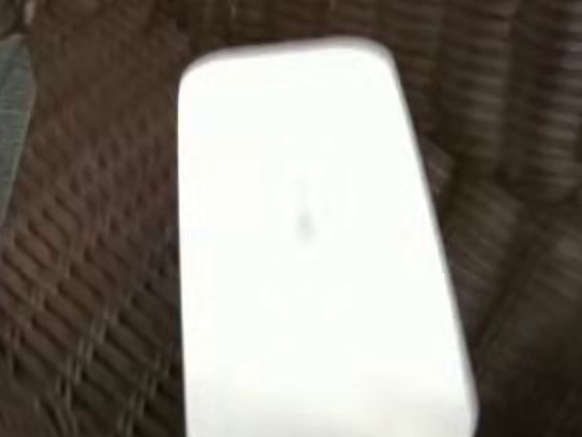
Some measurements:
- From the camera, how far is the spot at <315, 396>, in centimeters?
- about 20.2 cm
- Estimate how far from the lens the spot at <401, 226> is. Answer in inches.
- about 8.8 in
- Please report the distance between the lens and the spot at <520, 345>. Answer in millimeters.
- about 247 mm
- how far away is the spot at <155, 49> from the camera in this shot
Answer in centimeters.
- about 31.8 cm
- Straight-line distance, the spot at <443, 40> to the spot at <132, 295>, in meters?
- about 0.113 m
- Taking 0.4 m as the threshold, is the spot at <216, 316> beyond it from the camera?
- no
